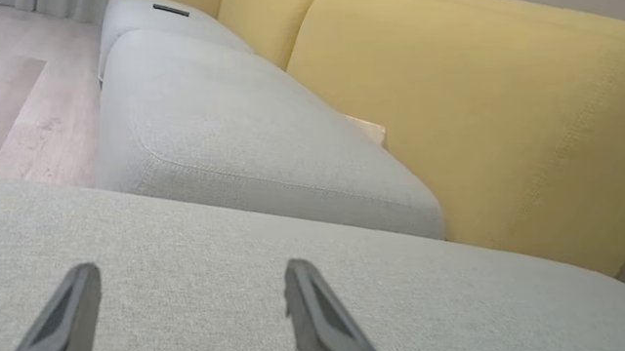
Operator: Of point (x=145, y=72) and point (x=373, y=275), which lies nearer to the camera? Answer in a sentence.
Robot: Point (x=373, y=275) is the nearer one.
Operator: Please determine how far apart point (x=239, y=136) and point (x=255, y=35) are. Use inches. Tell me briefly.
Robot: ~57.0in
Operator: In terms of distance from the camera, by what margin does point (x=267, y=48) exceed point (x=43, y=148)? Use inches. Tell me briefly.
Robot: 25.5in farther.
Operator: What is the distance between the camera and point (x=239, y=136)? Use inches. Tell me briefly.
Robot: Estimated at 30.4in.
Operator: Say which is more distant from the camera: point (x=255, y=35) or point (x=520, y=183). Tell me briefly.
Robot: Point (x=255, y=35).
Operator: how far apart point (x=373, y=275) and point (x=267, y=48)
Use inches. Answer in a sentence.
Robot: They're about 64.0in apart.
